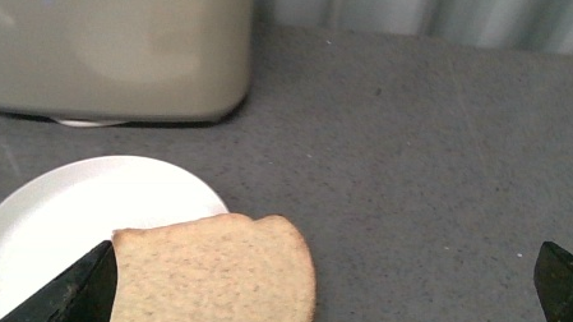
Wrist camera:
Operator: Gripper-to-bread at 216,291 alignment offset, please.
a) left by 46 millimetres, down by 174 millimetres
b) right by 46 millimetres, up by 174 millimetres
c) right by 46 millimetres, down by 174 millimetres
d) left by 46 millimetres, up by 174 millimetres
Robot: a)
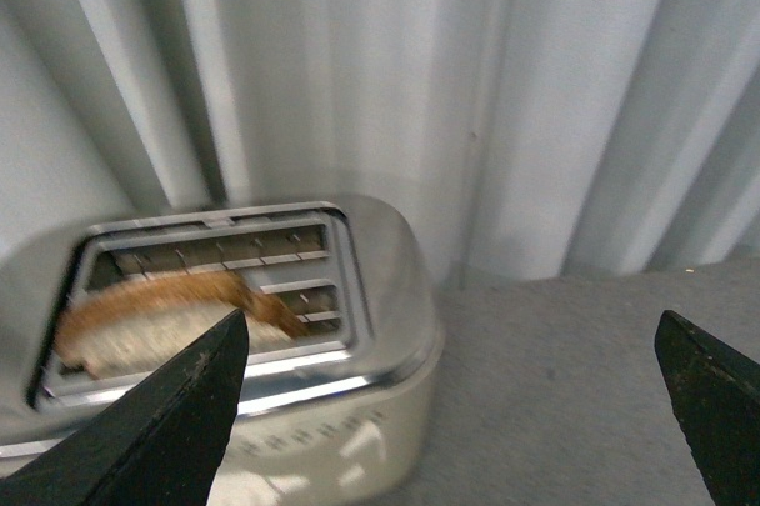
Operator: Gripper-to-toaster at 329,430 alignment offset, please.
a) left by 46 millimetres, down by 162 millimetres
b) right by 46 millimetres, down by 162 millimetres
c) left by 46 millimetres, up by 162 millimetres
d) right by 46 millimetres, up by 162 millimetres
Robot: a)
